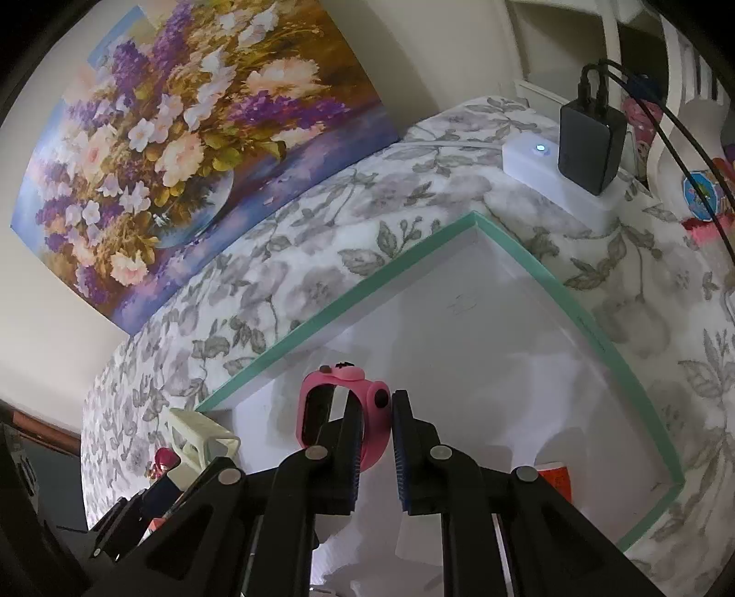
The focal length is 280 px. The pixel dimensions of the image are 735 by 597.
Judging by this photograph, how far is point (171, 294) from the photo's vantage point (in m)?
0.383

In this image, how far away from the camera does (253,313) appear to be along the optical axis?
0.269 meters

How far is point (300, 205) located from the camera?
12.63 inches

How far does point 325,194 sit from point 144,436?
0.412 metres

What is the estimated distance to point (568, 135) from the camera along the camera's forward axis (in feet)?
0.417

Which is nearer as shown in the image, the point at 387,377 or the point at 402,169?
the point at 387,377

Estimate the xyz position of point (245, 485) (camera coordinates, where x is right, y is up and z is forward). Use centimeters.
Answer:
(-3.5, -4.5, 6.3)

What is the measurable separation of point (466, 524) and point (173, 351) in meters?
0.397

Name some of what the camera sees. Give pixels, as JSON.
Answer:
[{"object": "pink band", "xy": [378, 430]}]

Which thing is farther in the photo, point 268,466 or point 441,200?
point 441,200

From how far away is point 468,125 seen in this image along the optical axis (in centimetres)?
27.4

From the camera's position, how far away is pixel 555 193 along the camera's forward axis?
0.181 metres

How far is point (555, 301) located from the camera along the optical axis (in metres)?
0.147

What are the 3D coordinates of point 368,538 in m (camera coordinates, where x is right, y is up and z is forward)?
(-0.003, -0.139, 0.144)

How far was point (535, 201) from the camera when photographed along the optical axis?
19.7cm

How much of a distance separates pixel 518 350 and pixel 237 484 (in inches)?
6.43

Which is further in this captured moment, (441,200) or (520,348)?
(441,200)

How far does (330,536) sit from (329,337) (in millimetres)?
148
